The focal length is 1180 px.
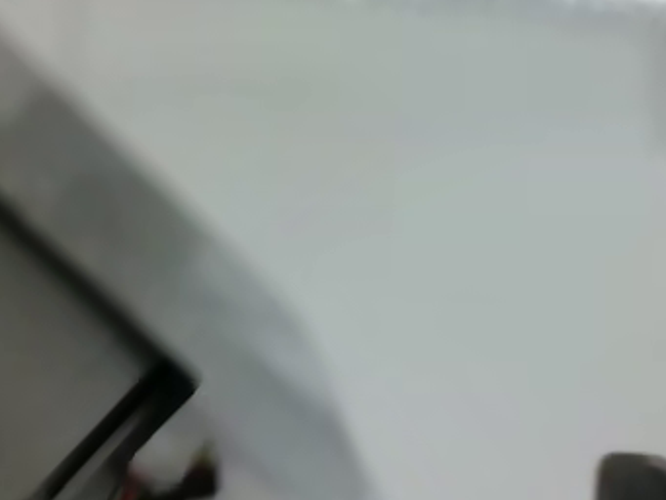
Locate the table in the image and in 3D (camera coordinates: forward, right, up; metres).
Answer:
[559, 225], at (0.211, 0.041, 0.004)

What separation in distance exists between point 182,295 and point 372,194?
56 millimetres

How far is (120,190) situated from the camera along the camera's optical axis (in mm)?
251

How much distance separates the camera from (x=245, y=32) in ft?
0.72

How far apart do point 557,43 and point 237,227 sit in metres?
0.08

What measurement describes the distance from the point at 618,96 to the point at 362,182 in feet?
0.17

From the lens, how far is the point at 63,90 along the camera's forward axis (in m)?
0.24

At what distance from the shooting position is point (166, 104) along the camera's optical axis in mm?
235

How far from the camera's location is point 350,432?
10.15 inches

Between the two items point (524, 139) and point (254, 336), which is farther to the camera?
point (254, 336)

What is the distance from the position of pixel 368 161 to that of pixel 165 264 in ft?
0.19

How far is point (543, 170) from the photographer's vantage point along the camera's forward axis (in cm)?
20.7

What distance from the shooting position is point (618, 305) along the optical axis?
0.704ft

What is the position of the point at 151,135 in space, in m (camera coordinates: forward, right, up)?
(0.240, -0.036, 0.023)

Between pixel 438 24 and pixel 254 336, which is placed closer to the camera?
pixel 438 24

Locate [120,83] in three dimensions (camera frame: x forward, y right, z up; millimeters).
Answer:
(237, -42, 33)

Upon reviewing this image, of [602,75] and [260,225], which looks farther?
[260,225]

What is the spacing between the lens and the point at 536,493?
0.801 ft
